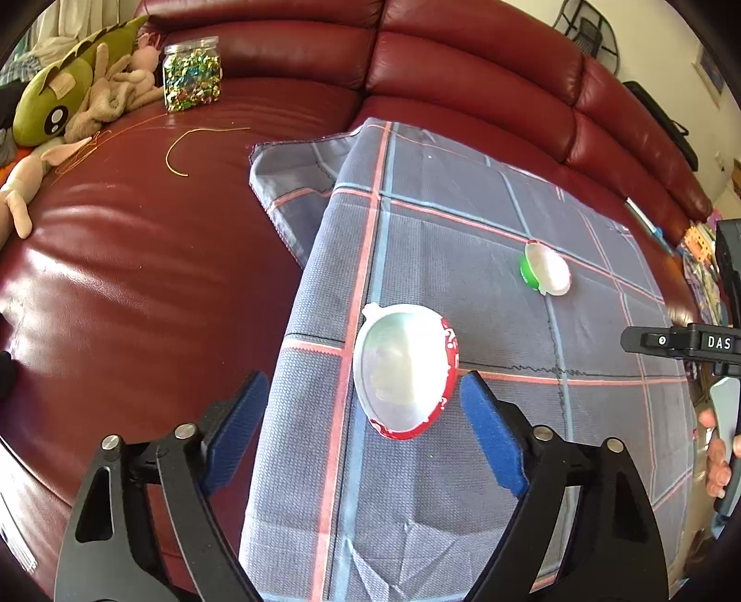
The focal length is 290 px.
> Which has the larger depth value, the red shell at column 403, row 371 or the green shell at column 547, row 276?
the green shell
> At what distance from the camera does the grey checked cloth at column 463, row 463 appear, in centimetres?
14.1 centimetres
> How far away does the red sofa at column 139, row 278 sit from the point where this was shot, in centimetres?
18.7 centimetres
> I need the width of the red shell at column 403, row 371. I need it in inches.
2.2 inches
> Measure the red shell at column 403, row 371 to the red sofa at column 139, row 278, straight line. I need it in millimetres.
221 millimetres
